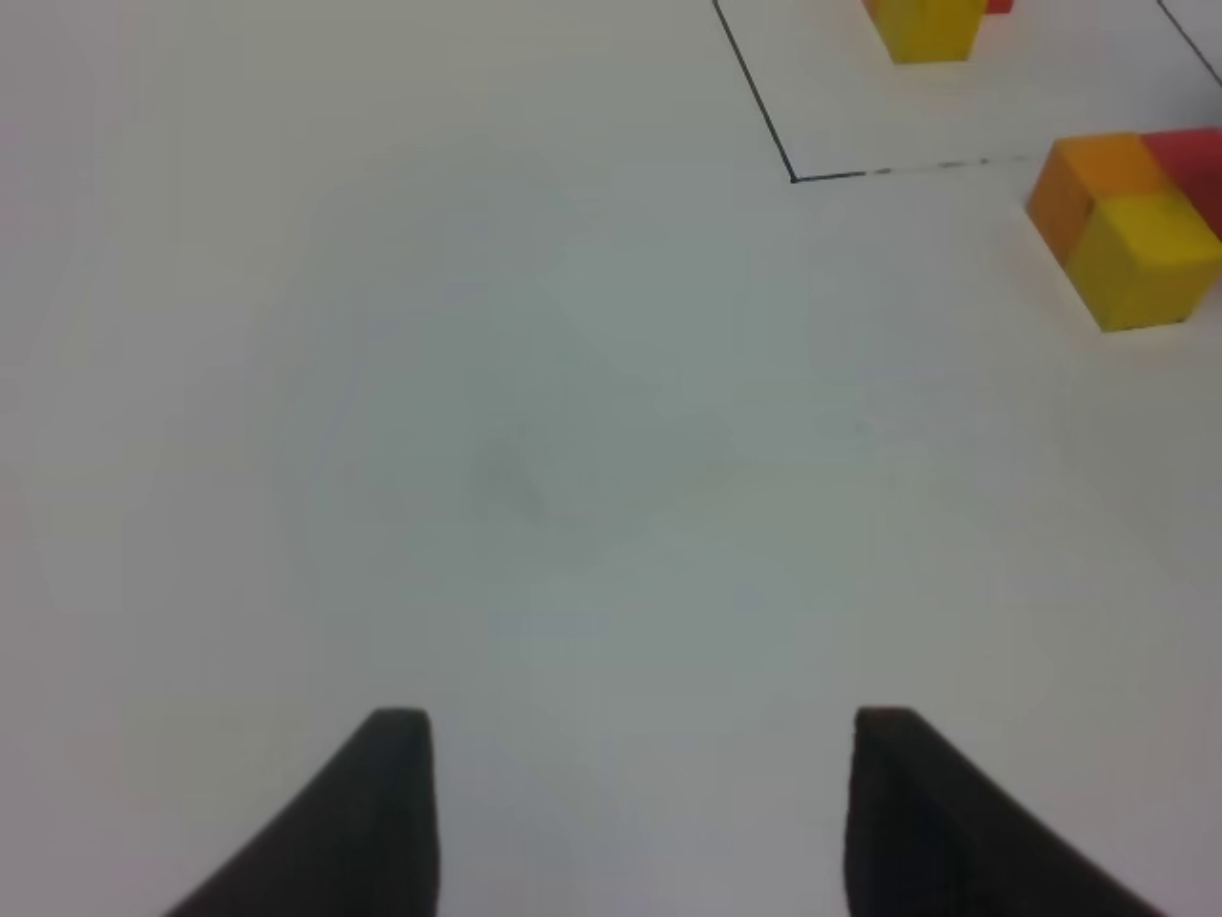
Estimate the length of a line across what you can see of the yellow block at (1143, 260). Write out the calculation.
Physical span: about 5.4 cm
Edge pixels: (1138, 197), (1149, 325)
Apparent span = sqrt((1149 - 1138)^2 + (325 - 197)^2) = 128 px
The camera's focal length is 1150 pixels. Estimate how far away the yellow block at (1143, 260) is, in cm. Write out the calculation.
Distance = focal length * physical span / apparent span = 1150 * 5.4 / 128 = 48.5 cm
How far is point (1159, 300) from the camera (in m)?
0.489
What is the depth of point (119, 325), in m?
0.472
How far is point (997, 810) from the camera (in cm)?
9.7
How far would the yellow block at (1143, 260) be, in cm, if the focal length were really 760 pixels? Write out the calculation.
Distance = focal length * physical span / apparent span = 760 * 5.4 / 128 = 32.1 cm
